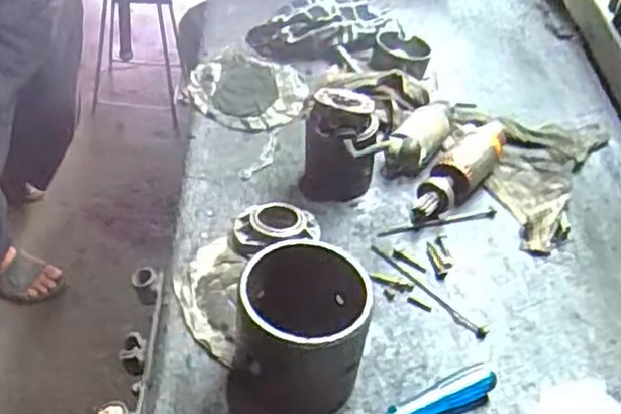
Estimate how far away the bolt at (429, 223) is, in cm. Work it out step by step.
Edges: (377, 236), (496, 211)
Actual span ≈ 13.7 cm
Apparent span = √((496 − 377)² + (236 − 211)²) = 122 px
Focal length ≈ 710 px
Depth = focal length × actual span ÷ apparent span = 710 × 13.7 ÷ 122 = 79.7 cm
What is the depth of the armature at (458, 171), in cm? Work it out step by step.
Edges: (502, 124), (415, 221)
Actual span ≈ 15.2 cm
Apparent span = √((502 − 415)² + (221 − 124)²) = 130 px
Depth = focal length × actual span ÷ apparent span = 710 × 15.2 ÷ 130 = 83.0 cm
